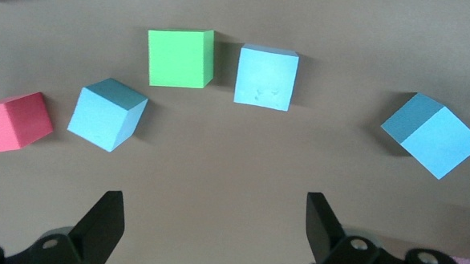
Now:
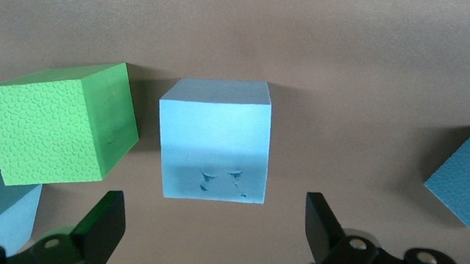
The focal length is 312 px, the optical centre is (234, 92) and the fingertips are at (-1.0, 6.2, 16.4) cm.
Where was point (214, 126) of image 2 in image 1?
[267, 66]
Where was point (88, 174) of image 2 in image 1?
[197, 83]
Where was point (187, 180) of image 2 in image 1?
[248, 93]
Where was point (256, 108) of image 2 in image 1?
[290, 58]
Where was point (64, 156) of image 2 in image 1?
[186, 72]
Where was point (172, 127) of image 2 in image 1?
[245, 63]
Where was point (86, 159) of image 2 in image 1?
[197, 75]
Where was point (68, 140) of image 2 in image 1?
[190, 63]
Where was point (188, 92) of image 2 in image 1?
[254, 47]
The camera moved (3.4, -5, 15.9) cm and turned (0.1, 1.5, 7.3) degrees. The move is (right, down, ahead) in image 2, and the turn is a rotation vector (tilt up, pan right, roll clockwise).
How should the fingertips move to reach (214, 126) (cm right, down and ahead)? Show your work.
Match in image 1: (267, 66)
Lens distortion: small
Without the rotation = (267, 66) rotated by (-0.1, -1.5, -7.3) degrees = (255, 63)
Disparity in y = 63 - 126 = -63 px
Pixels from centre = 63 - 92 = -29 px
Depth = (focal length · move down - pixels from centre · move ahead) / disparity = (312 · (-5) - (-29) · 15.9) / (-63) = (-1560 - (-461.1)) / (-63) = -1098.9 / (-63) = 17.4 cm
Right of the camera = (x - centre x) · depth / focal length = (214 - 234) · 17.4 / 312 = -1.1 cm
Down from the camera = (y - centre y) · depth / focal length = (126 - 92) · 17.4 / 312 = 1.9 cm
From the fingertips = (right, down, depth) - fingertips = (-1.1, 1.9, 17.4) - (-1.0, 6.2, 16.4) = (-0.1, -4.3, 1.0) cm
Is that point where the fingertips would close? no
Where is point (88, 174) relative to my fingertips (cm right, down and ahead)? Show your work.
Match in image 1: (197, 83)
Lens distortion: small
Without the rotation = (197, 83) rotated by (-0.1, -1.5, -7.3) degrees = (188, 89)
Disparity in x = 188 - 88 = 100 px
Pixels from centre = 188 - 234 = -46 px
Depth = (focal length · move right - pixels from centre · move ahead) / disparity = (312 · 3.4 - (-46) · 15.9) / 100 = (1060.8 - (-731.4)) / 100 = 1792.2 / 100 = 17.9 cm
Right of the camera = (x - centre x) · depth / focal length = (88 - 234) · 17.9 / 312 = -8.4 cm
Down from the camera = (y - centre y) · depth / focal length = (174 - 92) · 17.9 / 312 = 4.7 cm
From the fingertips = (right, down, depth) - fingertips = (-8.4, 4.7, 17.9) - (-1.0, 6.2, 16.4) = (-7.4, -1.5, 1.5) cm
Is that point where the fingertips would close? no
